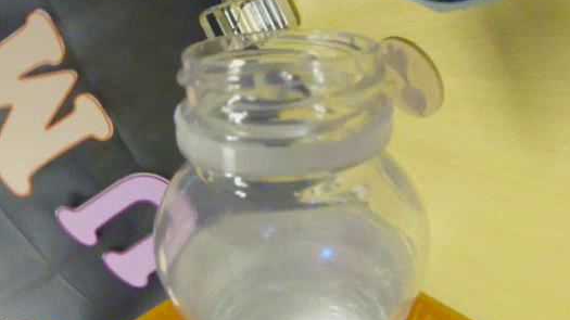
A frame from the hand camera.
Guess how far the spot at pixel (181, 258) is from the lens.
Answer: 8.0 centimetres
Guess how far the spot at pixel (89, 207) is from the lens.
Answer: 71.5 centimetres
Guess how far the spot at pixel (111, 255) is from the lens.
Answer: 76.2 centimetres
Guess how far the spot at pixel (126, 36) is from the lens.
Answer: 64.2 centimetres
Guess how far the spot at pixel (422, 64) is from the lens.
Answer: 26.4 centimetres
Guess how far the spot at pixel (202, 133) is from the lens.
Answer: 7.1 centimetres
